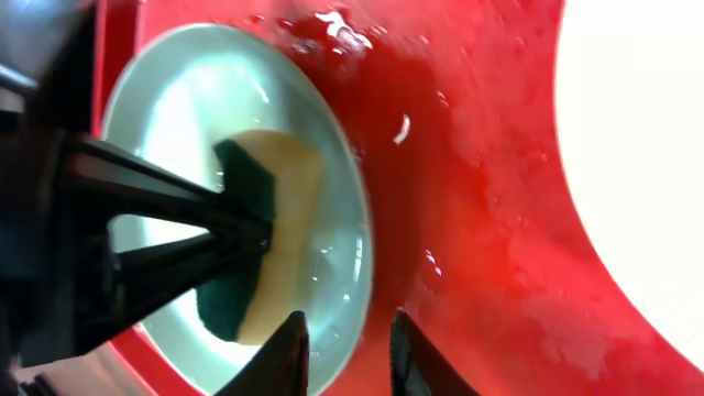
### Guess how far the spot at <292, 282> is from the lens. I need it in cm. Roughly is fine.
16 cm

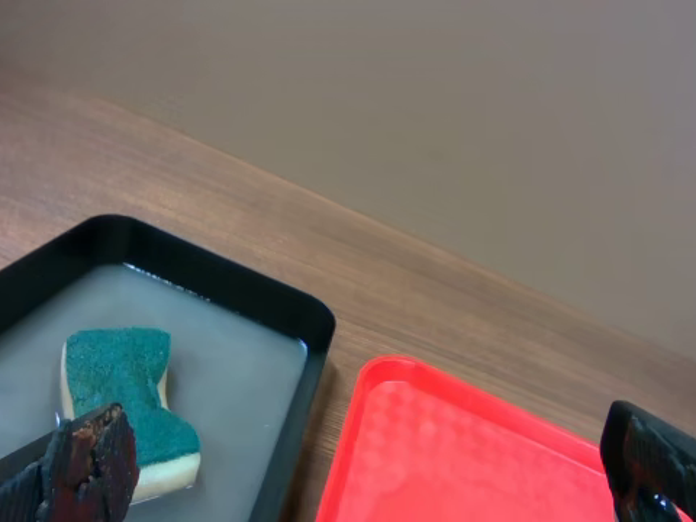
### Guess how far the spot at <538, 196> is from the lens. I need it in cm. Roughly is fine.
58 cm

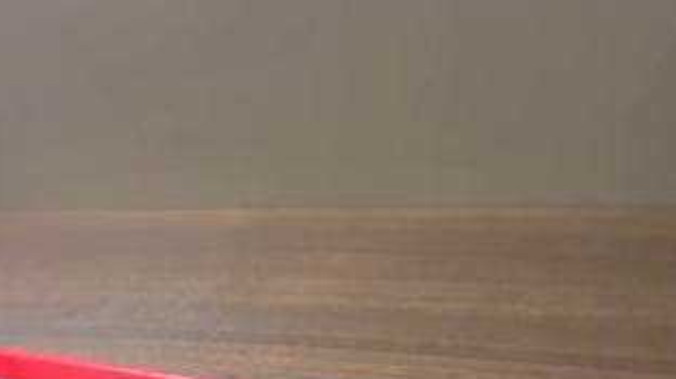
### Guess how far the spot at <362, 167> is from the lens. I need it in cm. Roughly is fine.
66 cm

